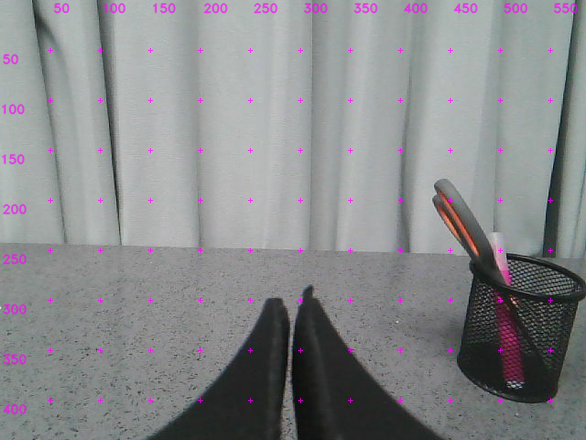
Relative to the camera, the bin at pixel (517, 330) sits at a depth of 35.6 centimetres.
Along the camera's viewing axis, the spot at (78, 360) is 38.5 centimetres out.
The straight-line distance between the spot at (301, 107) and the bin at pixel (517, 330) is 36.4 centimetres.
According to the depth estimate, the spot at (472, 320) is 39.0 centimetres from the camera.
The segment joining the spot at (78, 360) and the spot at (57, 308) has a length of 10.3 centimetres.
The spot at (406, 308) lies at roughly 50.9 centimetres from the camera.
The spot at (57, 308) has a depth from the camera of 46.4 centimetres.
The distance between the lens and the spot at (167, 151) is 59.8 centimetres.
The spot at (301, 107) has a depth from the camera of 59.2 centimetres.
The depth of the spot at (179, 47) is 56.3 centimetres.
